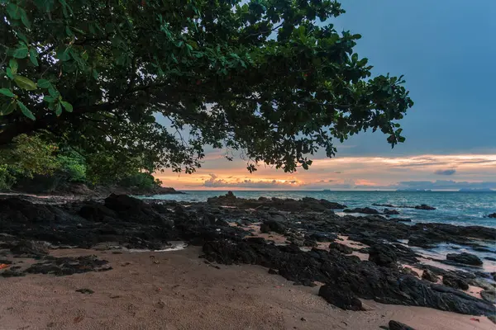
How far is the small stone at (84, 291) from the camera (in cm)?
421.1
